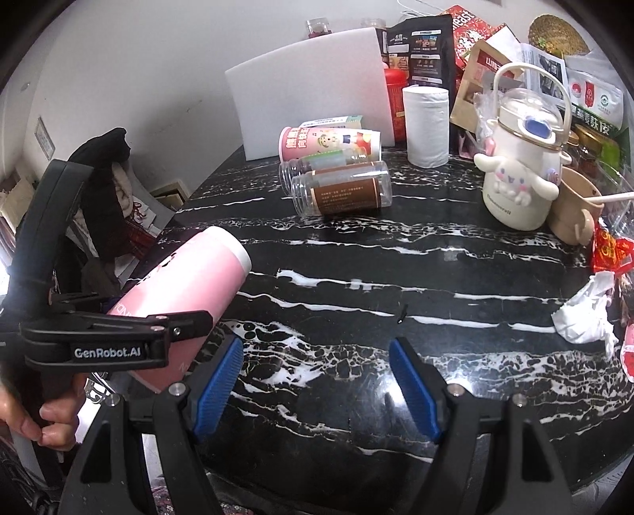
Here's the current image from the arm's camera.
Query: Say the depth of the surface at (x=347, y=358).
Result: 19.8 cm
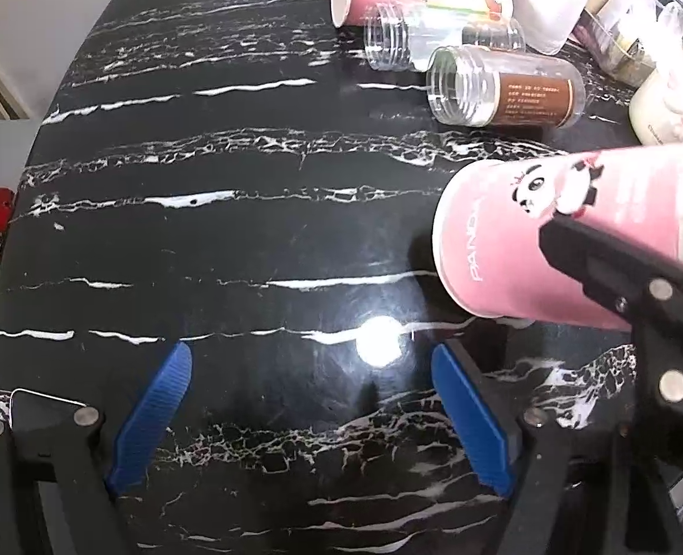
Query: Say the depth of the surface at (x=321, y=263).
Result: 20.3 cm
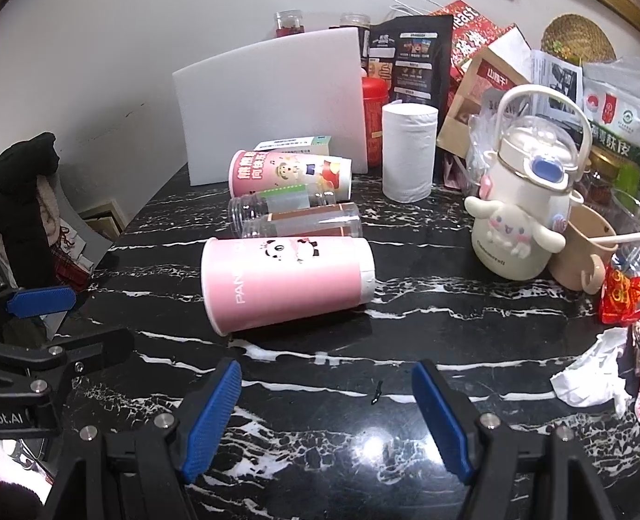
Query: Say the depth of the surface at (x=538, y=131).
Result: 18.2 cm
